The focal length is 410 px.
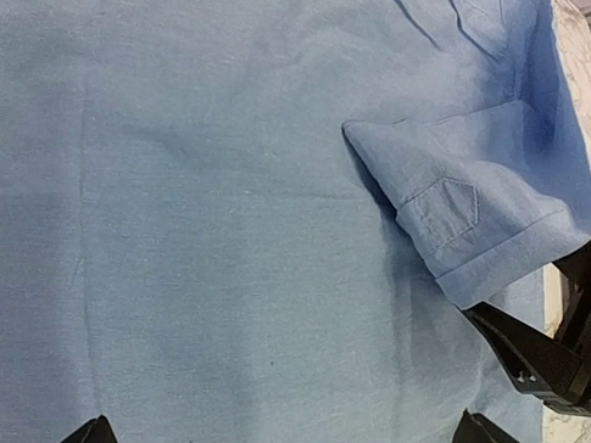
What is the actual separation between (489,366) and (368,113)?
0.210 m

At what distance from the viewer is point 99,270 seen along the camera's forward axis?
16.1cm

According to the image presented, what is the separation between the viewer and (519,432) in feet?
0.966

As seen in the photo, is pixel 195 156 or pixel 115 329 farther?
pixel 195 156

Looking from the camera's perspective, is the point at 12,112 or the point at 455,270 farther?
the point at 455,270

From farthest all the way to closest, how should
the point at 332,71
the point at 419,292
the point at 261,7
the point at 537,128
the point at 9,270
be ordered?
the point at 537,128
the point at 419,292
the point at 332,71
the point at 261,7
the point at 9,270

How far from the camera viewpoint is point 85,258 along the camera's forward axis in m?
0.158

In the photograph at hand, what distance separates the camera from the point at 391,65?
258mm

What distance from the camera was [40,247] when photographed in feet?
0.492

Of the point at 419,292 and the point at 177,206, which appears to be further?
the point at 419,292

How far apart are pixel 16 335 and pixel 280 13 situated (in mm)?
206

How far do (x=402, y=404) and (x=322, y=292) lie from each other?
0.315 feet

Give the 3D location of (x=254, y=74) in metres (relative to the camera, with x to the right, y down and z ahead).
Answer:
(-0.021, -0.075, 0.199)

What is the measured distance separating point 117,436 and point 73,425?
0.068ft

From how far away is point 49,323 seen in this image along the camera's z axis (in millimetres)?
148

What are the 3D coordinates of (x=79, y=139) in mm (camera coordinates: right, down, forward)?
(-93, -36, 159)

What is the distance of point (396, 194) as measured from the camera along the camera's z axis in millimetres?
219

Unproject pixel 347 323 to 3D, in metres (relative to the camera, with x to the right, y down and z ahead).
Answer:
(0.029, 0.055, 0.218)

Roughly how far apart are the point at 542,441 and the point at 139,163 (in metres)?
0.429

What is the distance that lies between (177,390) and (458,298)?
0.150 metres

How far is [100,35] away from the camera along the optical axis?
16.3 centimetres

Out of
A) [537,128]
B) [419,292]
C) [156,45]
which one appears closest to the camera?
[156,45]

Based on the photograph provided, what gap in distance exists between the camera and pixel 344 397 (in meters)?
0.214
